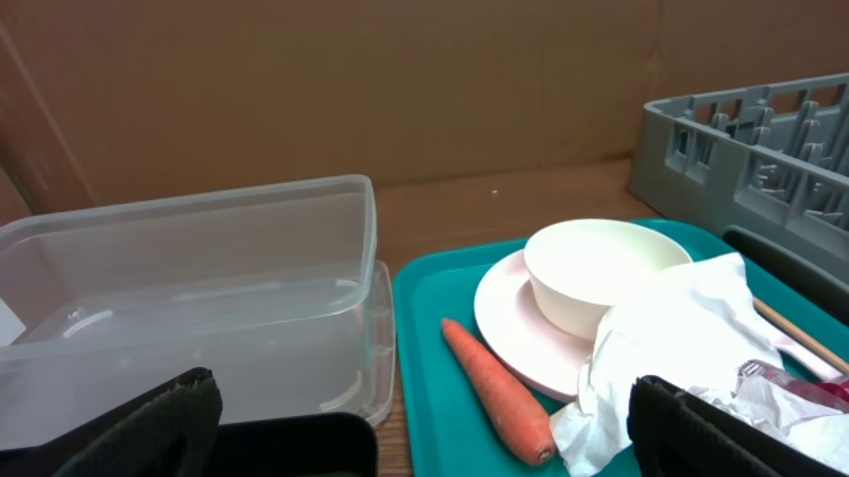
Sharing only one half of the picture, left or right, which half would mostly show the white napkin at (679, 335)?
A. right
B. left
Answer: A
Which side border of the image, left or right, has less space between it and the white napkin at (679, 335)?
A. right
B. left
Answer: A
